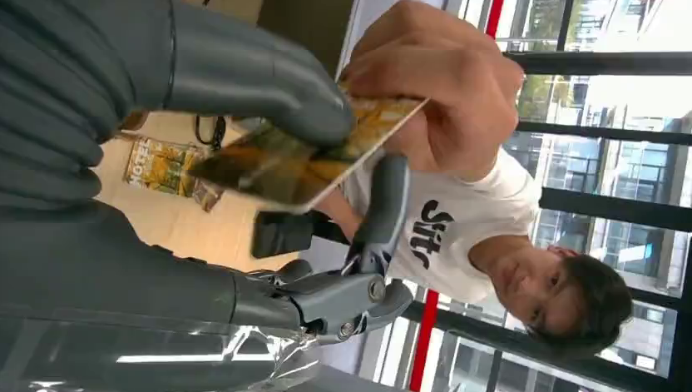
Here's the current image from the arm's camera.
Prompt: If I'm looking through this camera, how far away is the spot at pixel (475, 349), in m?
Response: 3.29

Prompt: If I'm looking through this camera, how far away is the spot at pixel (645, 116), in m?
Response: 2.81

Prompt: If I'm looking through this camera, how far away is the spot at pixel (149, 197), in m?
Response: 0.40

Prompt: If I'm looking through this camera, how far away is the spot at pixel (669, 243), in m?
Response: 2.62

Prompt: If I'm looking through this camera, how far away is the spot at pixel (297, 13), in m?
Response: 0.38

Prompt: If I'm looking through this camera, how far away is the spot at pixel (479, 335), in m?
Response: 3.18

